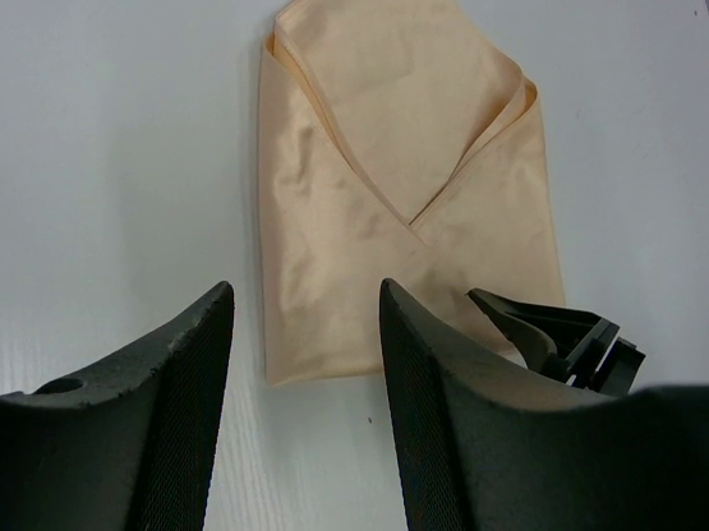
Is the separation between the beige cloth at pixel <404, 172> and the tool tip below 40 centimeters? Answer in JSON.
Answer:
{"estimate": true}
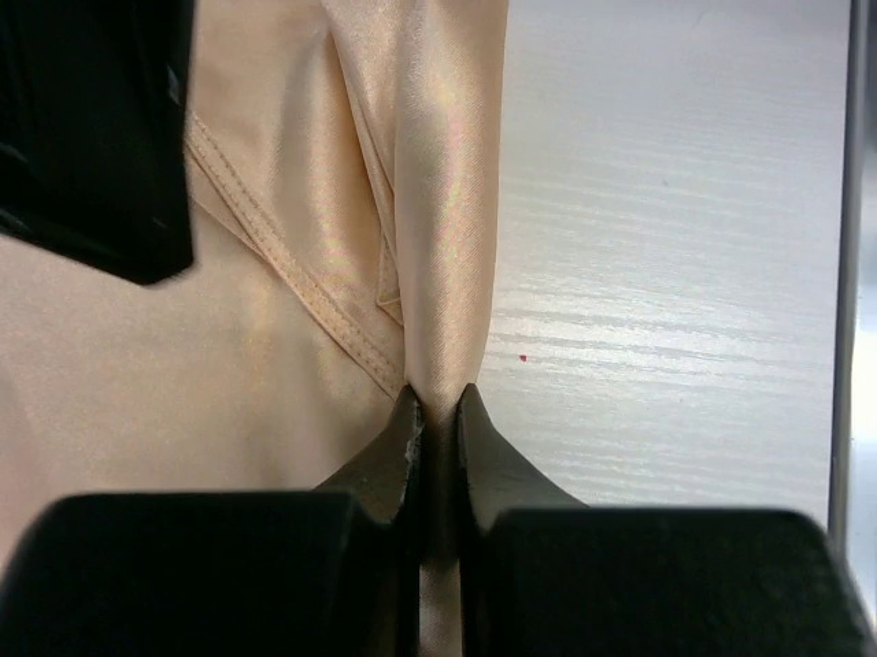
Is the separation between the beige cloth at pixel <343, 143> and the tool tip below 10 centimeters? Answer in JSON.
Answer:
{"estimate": true}
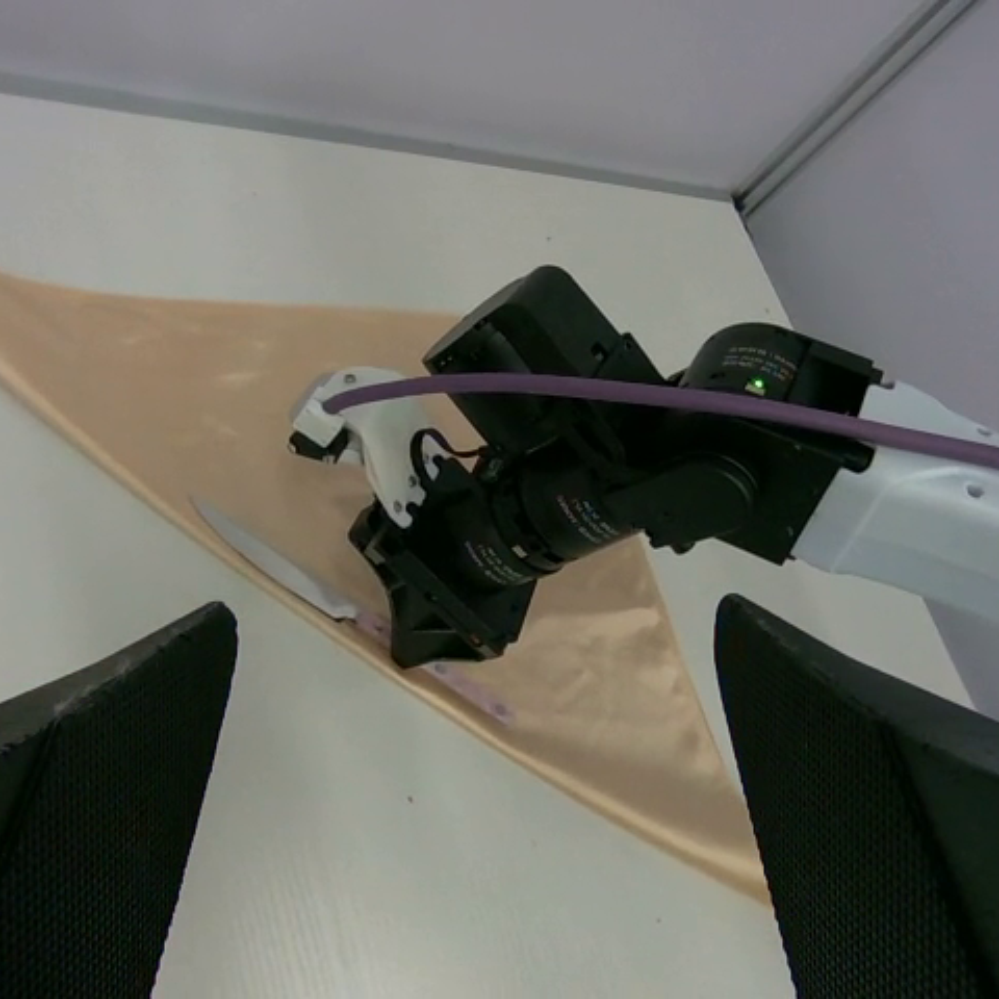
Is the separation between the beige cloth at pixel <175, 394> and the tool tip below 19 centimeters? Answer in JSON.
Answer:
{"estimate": false}
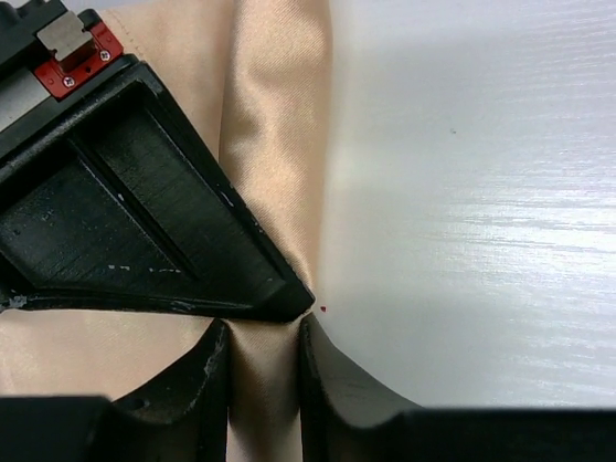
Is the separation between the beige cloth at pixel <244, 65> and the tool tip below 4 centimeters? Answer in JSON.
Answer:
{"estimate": false}
